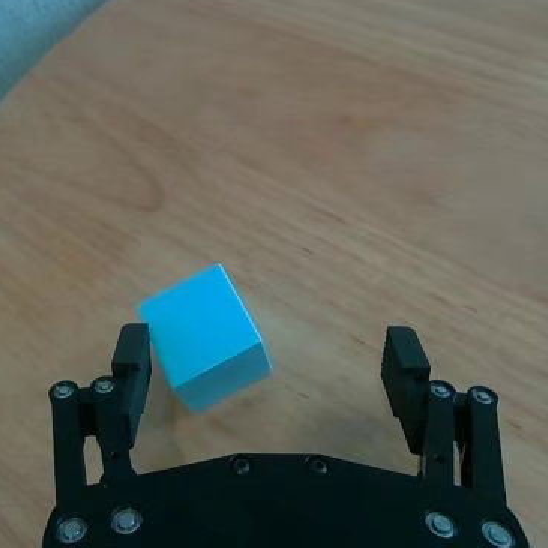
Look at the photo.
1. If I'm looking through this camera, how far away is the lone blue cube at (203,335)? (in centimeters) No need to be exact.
~18 cm
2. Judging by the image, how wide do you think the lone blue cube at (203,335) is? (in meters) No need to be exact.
~0.03 m
